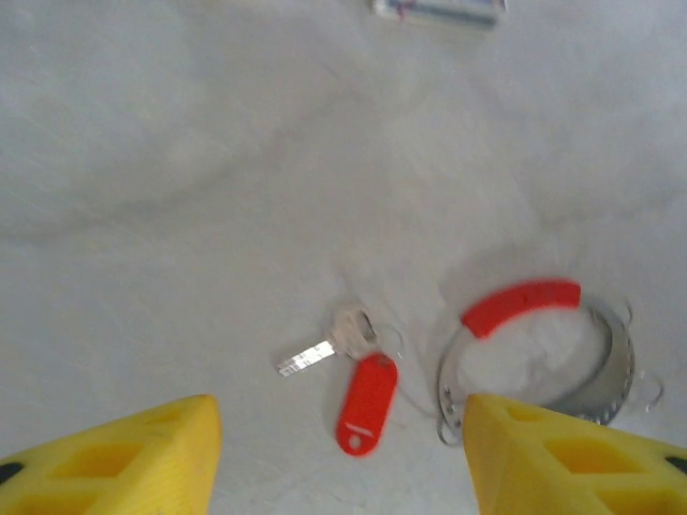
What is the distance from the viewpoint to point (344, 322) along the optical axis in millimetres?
209

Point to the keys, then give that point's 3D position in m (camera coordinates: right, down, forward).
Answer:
(365, 400), at (0.013, 0.067, 0.199)

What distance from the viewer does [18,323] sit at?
0.554 ft

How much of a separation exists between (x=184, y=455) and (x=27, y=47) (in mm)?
213

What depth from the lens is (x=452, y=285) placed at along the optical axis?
9.13 inches

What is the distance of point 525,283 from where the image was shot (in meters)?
0.243

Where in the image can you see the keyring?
(523,304)

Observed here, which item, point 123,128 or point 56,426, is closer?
point 56,426

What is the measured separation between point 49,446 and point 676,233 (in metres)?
0.370

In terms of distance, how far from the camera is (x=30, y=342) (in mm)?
169

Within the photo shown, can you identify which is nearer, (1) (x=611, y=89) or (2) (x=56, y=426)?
(2) (x=56, y=426)

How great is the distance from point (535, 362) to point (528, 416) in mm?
179

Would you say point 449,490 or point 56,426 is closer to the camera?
point 56,426

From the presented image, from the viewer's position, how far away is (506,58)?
28.3cm

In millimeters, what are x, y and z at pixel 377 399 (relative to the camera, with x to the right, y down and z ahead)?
(19, 67, 201)

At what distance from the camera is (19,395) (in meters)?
0.164

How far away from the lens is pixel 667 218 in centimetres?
29.6

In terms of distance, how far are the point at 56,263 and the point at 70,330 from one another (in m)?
0.030

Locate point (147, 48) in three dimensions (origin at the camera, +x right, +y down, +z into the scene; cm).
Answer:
(-9.6, -10.6, 21.0)
